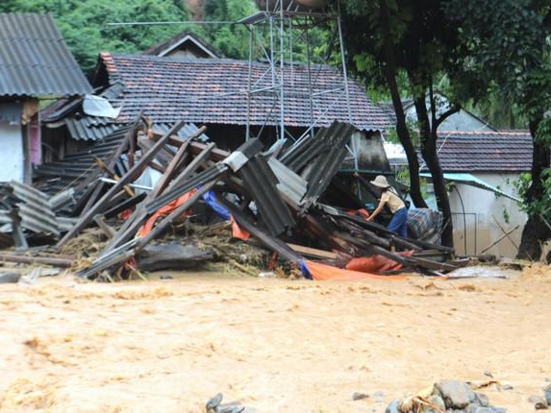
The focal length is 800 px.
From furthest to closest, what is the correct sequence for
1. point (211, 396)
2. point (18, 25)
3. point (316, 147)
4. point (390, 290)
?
point (18, 25) > point (316, 147) > point (390, 290) > point (211, 396)

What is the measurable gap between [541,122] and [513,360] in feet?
28.1

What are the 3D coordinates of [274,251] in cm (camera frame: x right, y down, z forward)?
(-2, 73, 1303)

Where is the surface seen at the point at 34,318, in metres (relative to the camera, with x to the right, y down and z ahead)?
(-2.32, 1.08, 7.68)

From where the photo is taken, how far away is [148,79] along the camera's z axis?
77.5ft

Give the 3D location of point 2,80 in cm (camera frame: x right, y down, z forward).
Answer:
(-565, -262, 1655)

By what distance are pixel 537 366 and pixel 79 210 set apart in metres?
10.4

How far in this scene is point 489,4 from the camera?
15.0 meters

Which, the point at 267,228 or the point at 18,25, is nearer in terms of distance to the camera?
the point at 267,228

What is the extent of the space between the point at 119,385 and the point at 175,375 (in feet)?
1.75

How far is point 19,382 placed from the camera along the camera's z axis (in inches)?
229

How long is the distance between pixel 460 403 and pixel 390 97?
15059 millimetres

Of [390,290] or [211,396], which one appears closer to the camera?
[211,396]

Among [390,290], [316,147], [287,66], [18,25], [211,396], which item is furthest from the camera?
[287,66]

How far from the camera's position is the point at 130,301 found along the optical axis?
9258 mm

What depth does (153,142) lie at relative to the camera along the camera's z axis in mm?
15023

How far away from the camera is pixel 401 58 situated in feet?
61.8

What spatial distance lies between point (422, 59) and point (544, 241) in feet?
16.1

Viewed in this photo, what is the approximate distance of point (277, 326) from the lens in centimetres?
828

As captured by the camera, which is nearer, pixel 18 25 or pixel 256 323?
pixel 256 323

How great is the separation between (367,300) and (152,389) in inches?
202

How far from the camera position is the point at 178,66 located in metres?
24.8

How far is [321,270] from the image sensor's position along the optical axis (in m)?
12.8
